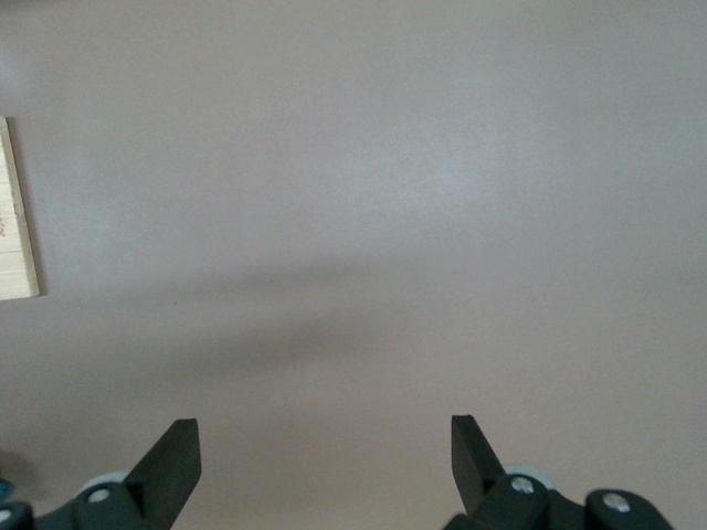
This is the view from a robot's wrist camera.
Depth difference? the surface at (63, 478) vs. the surface at (435, 86).
Depth difference is 3.4 inches.

